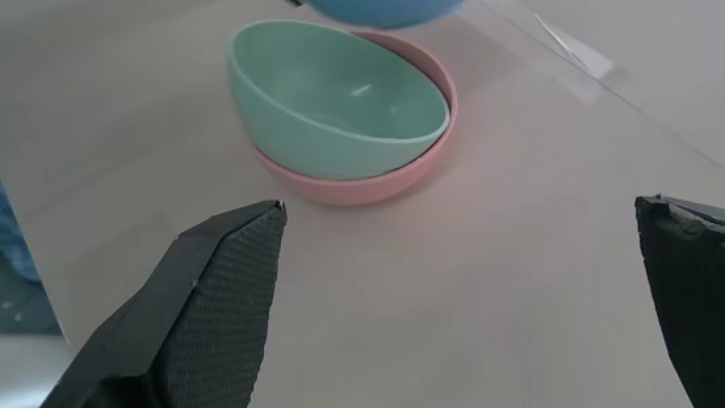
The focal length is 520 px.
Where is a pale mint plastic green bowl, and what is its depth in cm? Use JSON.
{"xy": [331, 104], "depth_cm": 35.4}
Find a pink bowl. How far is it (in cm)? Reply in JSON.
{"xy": [365, 190], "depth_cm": 29.6}
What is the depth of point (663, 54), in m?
0.441
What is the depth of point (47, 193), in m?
0.330
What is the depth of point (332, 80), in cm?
35.3
